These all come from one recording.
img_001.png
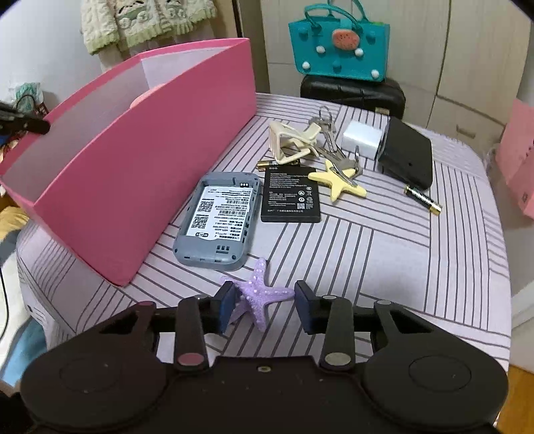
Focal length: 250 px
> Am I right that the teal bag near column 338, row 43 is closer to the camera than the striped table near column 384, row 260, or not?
No
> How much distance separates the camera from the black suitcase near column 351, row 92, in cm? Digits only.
67
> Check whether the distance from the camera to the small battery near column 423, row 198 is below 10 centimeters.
No
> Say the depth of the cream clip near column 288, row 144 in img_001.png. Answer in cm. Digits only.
24
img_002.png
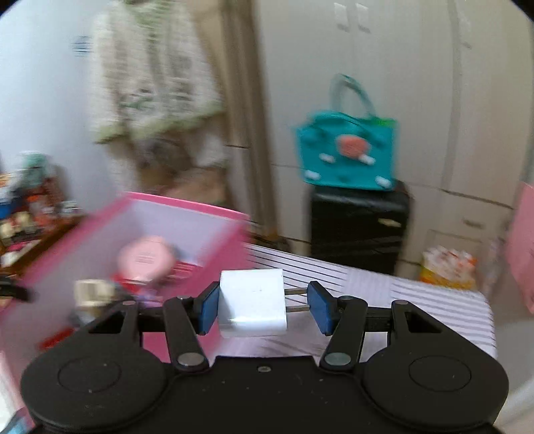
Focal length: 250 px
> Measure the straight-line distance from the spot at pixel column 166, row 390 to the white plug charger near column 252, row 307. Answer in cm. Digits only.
8
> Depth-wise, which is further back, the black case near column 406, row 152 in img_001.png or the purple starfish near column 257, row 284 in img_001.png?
black case
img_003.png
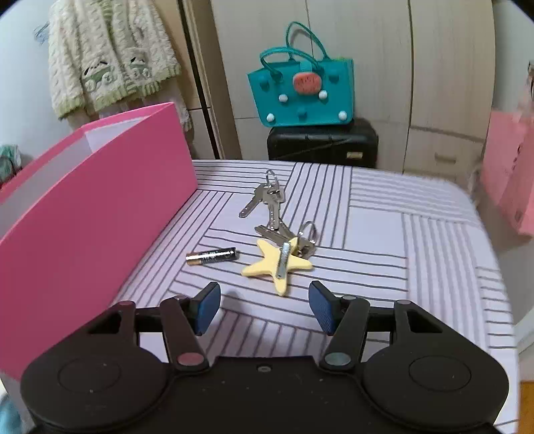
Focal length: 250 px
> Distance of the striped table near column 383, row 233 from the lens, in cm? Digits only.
21
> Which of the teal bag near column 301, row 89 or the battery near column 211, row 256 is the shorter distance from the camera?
battery
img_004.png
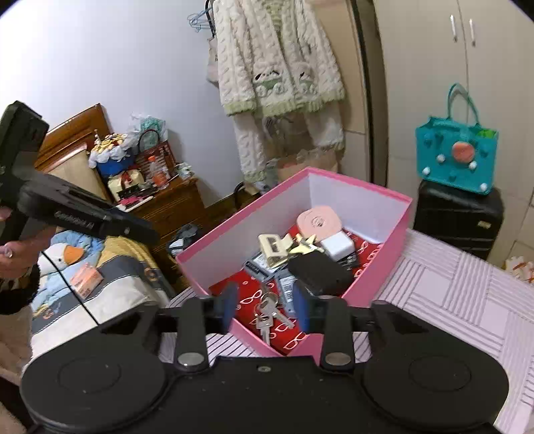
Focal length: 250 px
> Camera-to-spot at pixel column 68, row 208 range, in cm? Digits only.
14
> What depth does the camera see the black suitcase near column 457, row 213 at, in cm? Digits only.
68
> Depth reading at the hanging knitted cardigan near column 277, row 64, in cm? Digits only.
85
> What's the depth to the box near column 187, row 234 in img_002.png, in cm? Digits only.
33
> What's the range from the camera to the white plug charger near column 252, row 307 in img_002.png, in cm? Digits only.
13
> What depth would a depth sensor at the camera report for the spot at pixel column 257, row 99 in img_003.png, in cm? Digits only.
71
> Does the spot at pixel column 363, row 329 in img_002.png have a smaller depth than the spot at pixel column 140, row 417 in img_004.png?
No
